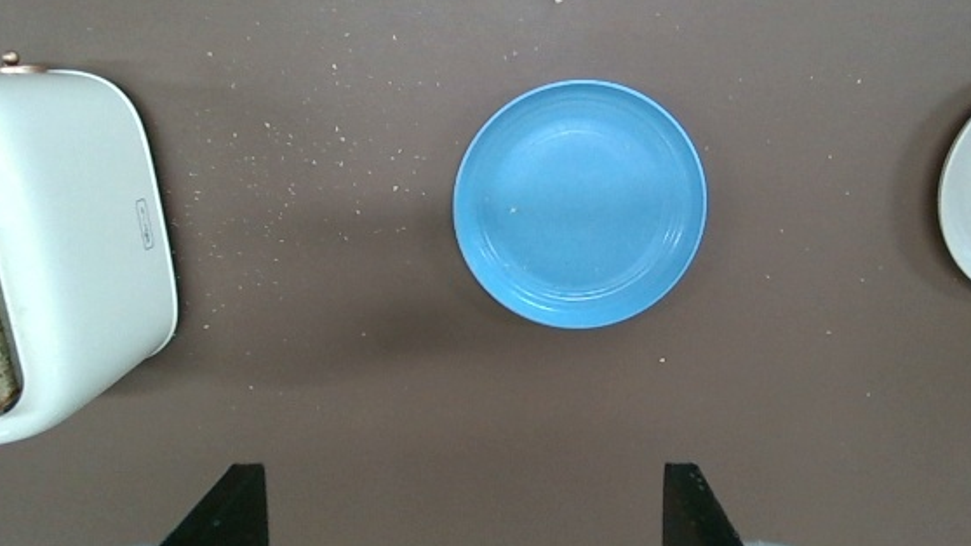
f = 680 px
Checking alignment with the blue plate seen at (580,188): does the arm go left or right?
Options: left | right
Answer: right
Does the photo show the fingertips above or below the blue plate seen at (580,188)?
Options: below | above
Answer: below
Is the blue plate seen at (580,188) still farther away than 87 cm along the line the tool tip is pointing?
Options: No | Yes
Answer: No
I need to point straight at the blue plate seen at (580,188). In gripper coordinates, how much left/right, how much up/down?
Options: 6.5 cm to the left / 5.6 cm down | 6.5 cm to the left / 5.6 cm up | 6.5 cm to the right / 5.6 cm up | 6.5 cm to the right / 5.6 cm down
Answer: 6.5 cm to the right / 5.6 cm up
